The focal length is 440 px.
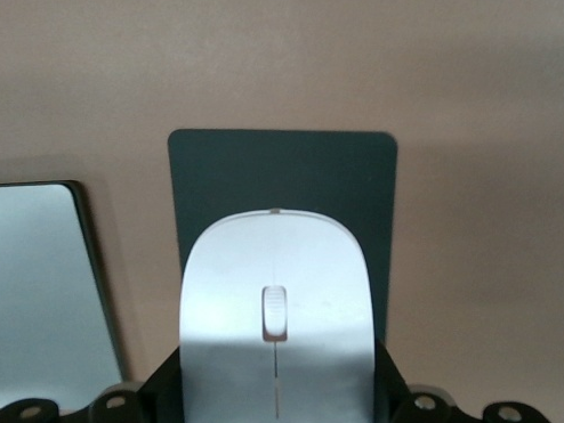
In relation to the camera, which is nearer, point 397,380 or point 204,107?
point 397,380

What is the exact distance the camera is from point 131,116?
323 millimetres

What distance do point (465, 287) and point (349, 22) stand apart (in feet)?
0.67

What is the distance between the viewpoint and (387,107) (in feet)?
0.95

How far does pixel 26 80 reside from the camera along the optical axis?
32.9 cm

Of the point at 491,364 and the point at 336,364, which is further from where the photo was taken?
the point at 491,364

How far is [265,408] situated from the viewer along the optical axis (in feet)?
0.42

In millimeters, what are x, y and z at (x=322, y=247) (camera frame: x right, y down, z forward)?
(12, 10, 125)

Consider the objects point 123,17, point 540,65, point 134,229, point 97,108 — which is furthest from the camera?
point 134,229

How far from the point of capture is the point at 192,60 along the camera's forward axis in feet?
0.99

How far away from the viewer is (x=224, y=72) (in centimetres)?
30.1

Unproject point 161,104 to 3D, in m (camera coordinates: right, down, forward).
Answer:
(-0.085, -0.076, 0.316)

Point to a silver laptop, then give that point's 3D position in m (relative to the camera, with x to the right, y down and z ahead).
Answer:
(16, 292), at (-0.220, 0.067, 0.382)

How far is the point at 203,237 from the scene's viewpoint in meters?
0.13

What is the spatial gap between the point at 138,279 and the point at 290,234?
27.5 centimetres

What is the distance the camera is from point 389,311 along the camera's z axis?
33.8 centimetres

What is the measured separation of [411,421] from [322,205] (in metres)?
0.22

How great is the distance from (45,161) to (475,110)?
0.32 meters
